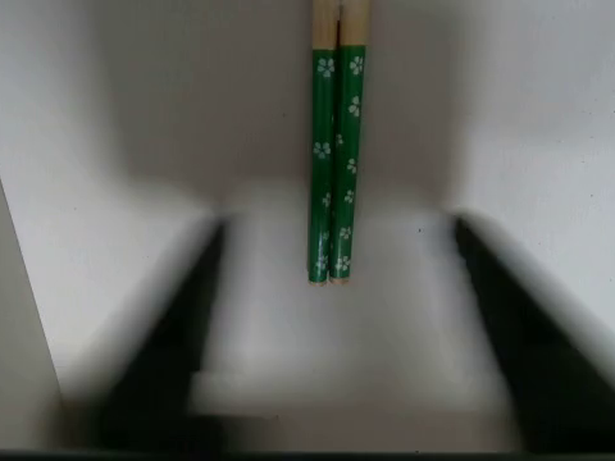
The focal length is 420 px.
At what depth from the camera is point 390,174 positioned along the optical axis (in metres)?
0.14

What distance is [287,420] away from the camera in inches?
7.56

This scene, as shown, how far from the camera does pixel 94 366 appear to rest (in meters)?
0.17

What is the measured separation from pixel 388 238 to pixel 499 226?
0.04 m

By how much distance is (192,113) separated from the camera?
129mm

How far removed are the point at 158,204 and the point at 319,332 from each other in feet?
0.26

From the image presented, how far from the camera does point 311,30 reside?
0.393 feet

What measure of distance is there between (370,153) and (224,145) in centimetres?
4.7

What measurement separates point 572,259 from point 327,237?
0.308ft

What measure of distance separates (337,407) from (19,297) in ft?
0.44

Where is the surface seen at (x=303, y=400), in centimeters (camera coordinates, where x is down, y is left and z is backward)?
(7.6, 0.2, -18.6)

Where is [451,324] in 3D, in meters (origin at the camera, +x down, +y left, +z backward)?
(0.038, -0.057, -0.166)

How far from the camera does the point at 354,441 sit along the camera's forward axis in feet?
0.65

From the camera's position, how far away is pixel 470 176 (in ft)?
0.46

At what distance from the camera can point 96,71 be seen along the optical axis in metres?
0.12

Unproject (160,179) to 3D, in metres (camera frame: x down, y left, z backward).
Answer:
(-0.017, 0.048, -0.139)

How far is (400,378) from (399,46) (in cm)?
13.2

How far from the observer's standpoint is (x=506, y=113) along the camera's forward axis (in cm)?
13.1
